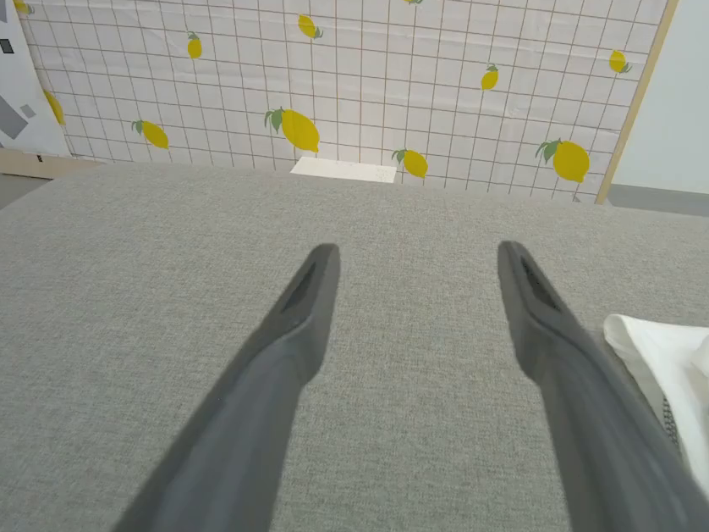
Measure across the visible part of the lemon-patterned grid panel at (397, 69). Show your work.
Actual span ≈ 129.2 cm
Edge pixels: (36, 69), (651, 69)
Span in pixels = 651 - 36 = 615 px
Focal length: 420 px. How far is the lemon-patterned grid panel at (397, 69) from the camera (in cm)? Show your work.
Distance = focal length · actual span / span in pixels = 420 · 129.2 / 615 = 88.2 cm
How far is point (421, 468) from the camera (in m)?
0.182
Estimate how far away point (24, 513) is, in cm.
15.4
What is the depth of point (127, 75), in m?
0.884
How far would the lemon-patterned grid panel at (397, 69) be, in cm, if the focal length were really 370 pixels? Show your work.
Distance = focal length · actual span / span in pixels = 370 · 129.2 / 615 = 77.7 cm
